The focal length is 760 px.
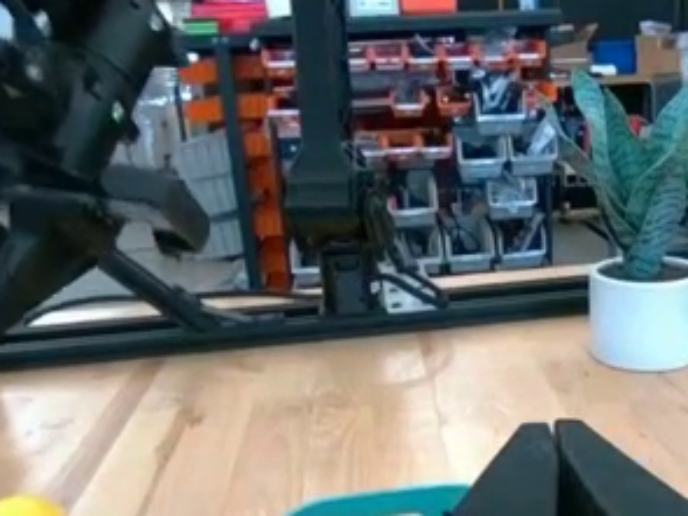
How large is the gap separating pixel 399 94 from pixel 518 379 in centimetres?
150.7

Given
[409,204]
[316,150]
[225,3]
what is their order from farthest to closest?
[225,3] → [409,204] → [316,150]

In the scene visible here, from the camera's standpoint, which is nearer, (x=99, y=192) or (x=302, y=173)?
(x=99, y=192)

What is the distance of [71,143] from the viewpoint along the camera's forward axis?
1.292 ft

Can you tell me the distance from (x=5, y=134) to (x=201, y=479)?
219 millimetres

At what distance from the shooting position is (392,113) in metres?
1.995

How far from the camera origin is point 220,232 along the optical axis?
250.8cm

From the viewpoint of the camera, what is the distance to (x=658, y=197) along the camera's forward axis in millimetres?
524

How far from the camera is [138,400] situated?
595 mm

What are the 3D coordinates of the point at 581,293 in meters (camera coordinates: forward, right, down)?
(0.688, 0.225, 0.032)

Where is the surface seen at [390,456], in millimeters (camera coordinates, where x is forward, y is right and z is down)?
(467, 30, 125)

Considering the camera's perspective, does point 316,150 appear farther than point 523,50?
No

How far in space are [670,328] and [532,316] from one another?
0.537ft

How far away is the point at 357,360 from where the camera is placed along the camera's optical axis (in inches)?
24.69

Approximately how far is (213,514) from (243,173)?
77.42 inches

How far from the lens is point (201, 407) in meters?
0.572

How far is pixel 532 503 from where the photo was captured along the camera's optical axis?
0.073 m

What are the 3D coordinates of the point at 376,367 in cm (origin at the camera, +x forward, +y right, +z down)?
(61.1, 2.8, 8.9)

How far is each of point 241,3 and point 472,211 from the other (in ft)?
2.916

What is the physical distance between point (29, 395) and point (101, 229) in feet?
0.929

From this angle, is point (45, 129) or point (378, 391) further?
point (378, 391)

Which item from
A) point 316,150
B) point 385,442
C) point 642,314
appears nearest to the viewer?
point 385,442

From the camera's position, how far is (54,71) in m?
0.401
